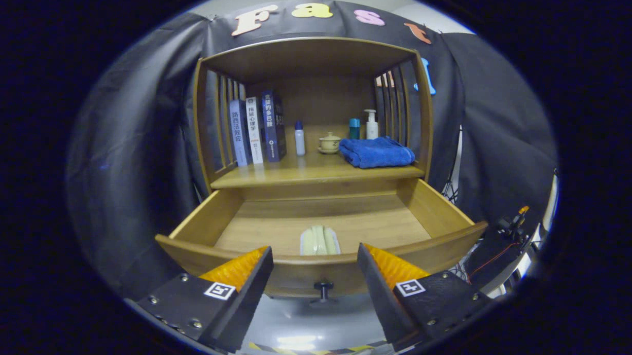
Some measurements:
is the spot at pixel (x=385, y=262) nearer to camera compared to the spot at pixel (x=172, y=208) Yep.
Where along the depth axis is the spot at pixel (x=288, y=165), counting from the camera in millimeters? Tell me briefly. Approximately 474 mm.
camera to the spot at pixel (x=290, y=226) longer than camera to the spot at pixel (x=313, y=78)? Nope.
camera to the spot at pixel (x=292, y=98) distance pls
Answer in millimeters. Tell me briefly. 589 mm, roughly.
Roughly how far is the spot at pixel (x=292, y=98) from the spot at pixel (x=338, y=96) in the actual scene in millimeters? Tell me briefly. About 182 mm.
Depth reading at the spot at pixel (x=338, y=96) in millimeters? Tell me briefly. Approximately 595 mm.
